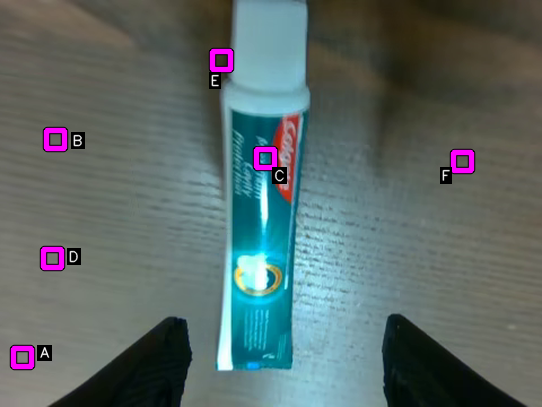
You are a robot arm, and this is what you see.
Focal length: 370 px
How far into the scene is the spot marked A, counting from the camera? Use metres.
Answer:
About 0.177 meters
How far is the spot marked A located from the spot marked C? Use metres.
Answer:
About 0.171 meters
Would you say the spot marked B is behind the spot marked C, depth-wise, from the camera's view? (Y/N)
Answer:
Y
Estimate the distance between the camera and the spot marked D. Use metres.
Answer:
About 0.143 meters
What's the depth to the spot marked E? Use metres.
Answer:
About 0.101 meters
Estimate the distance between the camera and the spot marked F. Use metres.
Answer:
About 0.111 meters
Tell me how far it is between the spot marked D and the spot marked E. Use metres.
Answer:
About 0.103 meters
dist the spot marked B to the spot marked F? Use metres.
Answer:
About 0.128 meters
